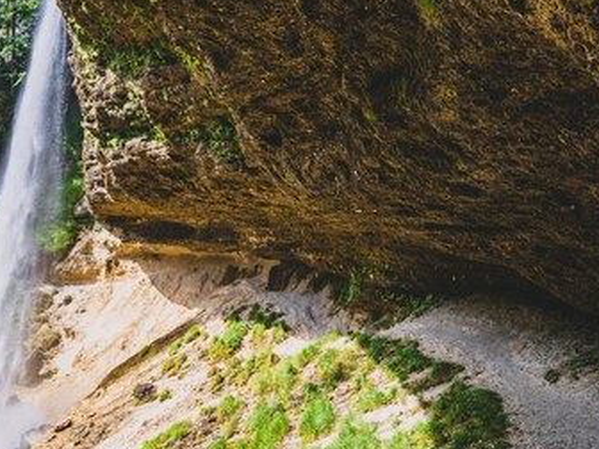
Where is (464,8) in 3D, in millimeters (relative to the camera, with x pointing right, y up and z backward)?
(1643, 2150, -6367)

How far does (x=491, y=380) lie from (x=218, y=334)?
1039 centimetres

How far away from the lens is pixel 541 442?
8106 mm

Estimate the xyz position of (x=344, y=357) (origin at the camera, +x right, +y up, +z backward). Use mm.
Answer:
(1068, -3097, -14857)

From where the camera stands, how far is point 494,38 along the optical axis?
21.5 feet

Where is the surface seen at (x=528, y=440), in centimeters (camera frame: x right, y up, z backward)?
(299, -282, -822)

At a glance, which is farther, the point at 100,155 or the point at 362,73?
the point at 100,155

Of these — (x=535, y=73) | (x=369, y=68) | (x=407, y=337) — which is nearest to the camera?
(x=535, y=73)

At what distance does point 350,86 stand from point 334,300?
424 inches

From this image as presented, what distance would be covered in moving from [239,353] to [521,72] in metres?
13.3

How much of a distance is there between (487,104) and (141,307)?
1852 centimetres

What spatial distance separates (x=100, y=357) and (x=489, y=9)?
20374 millimetres

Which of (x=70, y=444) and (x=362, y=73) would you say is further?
(x=70, y=444)

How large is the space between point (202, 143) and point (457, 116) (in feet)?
22.2

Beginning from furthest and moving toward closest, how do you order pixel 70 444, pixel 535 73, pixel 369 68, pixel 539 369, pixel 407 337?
pixel 70 444
pixel 407 337
pixel 539 369
pixel 369 68
pixel 535 73

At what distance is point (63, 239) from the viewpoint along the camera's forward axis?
28.0 meters

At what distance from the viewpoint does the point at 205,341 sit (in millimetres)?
20006

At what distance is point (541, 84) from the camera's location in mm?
6985

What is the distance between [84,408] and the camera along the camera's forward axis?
19456 millimetres

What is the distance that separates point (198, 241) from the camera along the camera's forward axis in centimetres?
2038

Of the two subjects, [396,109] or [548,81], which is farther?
[396,109]

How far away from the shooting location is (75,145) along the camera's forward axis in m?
33.6

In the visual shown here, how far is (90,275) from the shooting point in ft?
87.9
